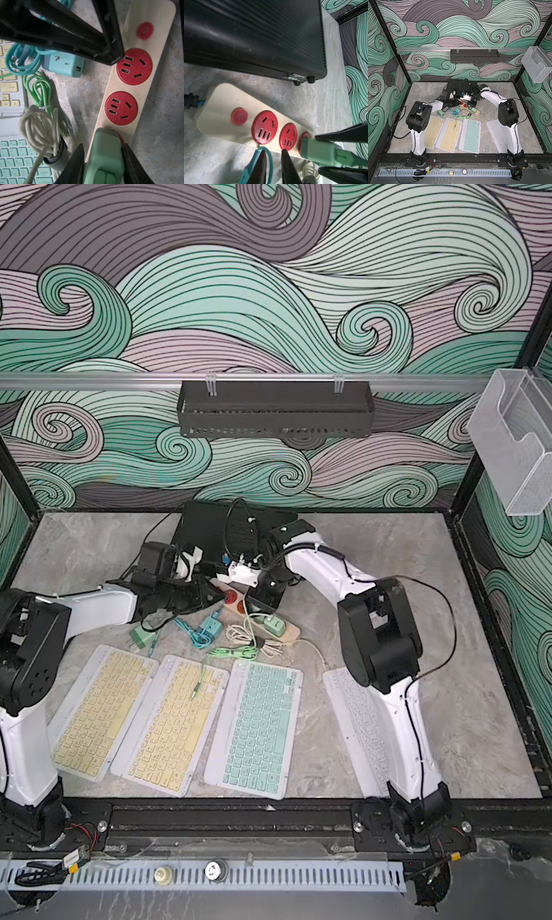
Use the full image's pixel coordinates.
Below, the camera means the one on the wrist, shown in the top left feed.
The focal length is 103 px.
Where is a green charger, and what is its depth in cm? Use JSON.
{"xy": [105, 153], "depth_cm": 7.7}
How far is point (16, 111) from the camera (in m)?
0.162
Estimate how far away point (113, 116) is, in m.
0.120
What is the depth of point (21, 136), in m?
0.167
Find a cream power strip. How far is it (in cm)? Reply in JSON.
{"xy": [150, 20], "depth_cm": 10.8}
